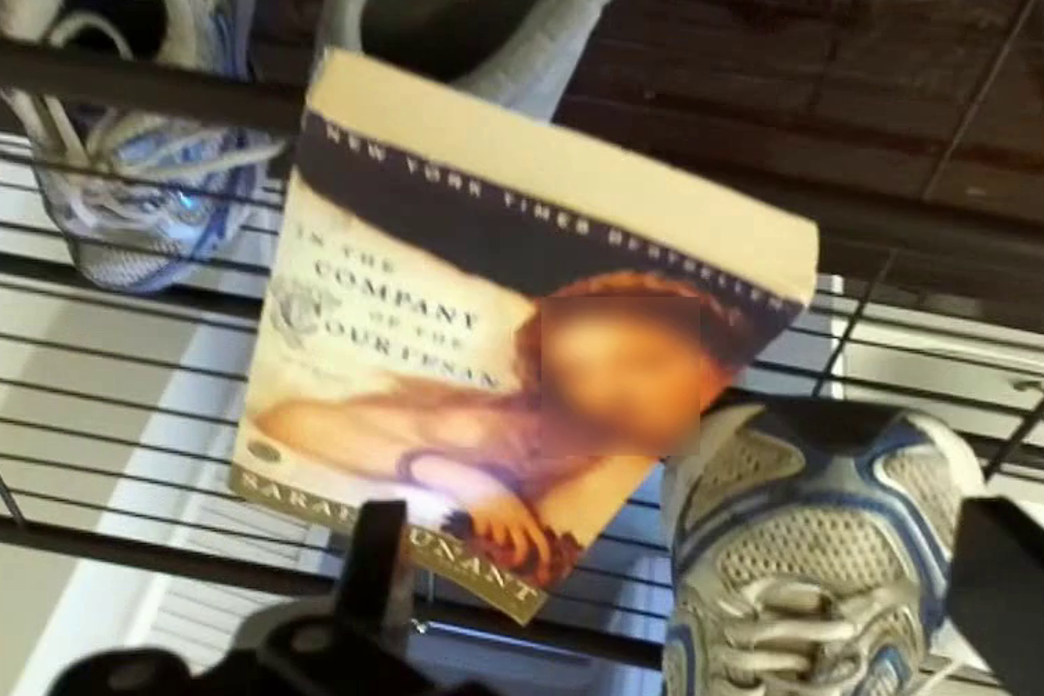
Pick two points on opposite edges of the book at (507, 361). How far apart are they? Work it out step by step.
Actual size ≈ 12.9 cm
Edge pixels: (270, 272), (693, 431)
Apparent size = √((693 − 270)² + (431 − 272)²) = 452 px
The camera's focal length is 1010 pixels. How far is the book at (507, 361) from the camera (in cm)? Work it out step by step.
Depth = focal length × actual size ÷ apparent size = 1010 × 12.9 ÷ 452 = 28.8 cm
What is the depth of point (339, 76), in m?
0.23
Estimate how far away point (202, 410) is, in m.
1.58
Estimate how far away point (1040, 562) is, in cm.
13.4
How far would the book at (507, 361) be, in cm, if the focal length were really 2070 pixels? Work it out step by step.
Depth = focal length × actual size ÷ apparent size = 2070 × 12.9 ÷ 452 = 59.1 cm
